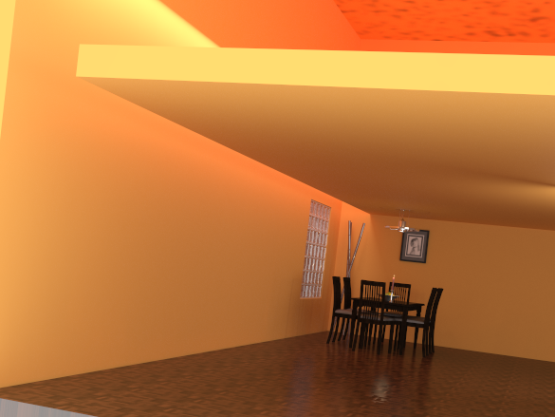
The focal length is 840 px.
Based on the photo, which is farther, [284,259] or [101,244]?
[284,259]

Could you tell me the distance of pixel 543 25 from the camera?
10.8 metres

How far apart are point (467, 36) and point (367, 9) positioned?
159 cm

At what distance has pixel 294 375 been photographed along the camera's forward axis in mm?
6640

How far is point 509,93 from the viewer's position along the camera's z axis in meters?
3.72

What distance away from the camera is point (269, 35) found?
335 inches

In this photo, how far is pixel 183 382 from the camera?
18.4 feet

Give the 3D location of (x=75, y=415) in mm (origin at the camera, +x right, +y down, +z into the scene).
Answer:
(-1029, 1052, 4194)

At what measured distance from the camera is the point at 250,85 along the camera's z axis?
412cm

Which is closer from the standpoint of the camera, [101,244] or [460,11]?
[101,244]

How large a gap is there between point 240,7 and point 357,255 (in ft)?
17.0

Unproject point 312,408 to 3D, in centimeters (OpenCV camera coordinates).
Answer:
(22, 124, 516)

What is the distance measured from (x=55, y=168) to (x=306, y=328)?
6.37 metres

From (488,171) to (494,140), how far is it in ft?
4.51

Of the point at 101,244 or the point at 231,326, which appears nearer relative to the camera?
the point at 101,244

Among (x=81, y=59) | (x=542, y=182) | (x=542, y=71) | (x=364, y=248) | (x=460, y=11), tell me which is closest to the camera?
(x=542, y=71)

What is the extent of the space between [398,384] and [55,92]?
12.0 feet

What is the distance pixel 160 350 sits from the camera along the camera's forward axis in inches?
261

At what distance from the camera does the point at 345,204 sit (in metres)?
12.1

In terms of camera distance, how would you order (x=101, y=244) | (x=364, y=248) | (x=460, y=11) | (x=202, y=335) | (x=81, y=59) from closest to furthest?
(x=81, y=59)
(x=101, y=244)
(x=202, y=335)
(x=460, y=11)
(x=364, y=248)

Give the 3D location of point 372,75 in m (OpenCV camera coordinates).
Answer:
(0.43, -0.60, 3.91)

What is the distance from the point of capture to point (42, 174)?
4877 mm

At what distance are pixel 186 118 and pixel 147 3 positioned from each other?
1125mm
